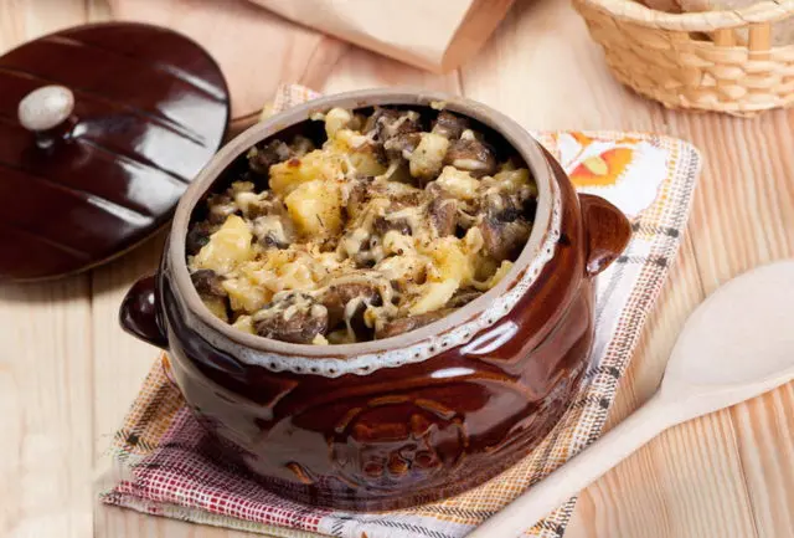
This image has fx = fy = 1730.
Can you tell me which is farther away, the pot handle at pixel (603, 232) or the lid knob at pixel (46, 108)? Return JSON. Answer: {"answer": "lid knob"}
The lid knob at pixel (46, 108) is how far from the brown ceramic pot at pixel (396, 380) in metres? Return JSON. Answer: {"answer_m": 0.255}
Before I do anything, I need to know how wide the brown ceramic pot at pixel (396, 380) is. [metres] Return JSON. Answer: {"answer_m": 0.136}
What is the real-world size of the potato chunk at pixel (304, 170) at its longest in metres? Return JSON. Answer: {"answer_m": 0.027}
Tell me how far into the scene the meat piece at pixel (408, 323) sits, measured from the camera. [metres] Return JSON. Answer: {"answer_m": 0.555}
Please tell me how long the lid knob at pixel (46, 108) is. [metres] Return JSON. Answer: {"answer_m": 0.025}
